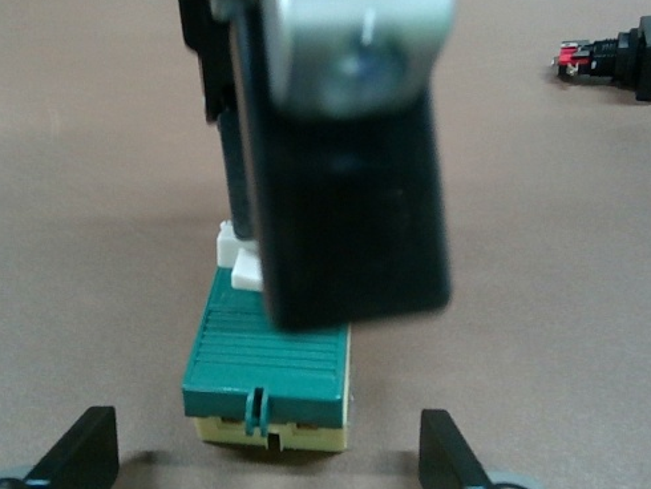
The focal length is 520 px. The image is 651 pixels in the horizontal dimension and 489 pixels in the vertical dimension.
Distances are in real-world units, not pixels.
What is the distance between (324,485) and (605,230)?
161mm

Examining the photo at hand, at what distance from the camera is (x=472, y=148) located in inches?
10.74

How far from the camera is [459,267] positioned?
8.17 inches

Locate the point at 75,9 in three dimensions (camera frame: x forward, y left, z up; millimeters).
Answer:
(452, 227, 213)

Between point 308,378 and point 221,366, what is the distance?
0.079ft

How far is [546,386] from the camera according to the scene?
0.548 ft

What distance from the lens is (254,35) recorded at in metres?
0.079

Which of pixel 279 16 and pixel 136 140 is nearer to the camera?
pixel 279 16

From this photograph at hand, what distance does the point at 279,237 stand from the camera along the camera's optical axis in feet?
0.279

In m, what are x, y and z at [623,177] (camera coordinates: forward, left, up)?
(0.253, -0.143, 0.032)

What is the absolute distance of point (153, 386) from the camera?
16.6 cm

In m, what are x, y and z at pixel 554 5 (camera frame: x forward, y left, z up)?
(0.436, -0.191, 0.199)

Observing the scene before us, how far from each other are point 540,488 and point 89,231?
19.6 cm

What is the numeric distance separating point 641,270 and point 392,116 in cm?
17.0

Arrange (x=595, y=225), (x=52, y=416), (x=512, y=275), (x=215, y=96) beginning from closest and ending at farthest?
(x=215, y=96), (x=52, y=416), (x=512, y=275), (x=595, y=225)

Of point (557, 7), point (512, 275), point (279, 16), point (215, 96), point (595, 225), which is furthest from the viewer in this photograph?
point (557, 7)

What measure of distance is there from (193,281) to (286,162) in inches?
5.14

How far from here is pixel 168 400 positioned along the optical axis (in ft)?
0.533

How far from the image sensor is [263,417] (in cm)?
13.0

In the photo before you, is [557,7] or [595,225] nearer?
[595,225]

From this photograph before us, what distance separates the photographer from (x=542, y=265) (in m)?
0.209

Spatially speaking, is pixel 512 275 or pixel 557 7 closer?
pixel 512 275

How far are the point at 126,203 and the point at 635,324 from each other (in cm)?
21.5
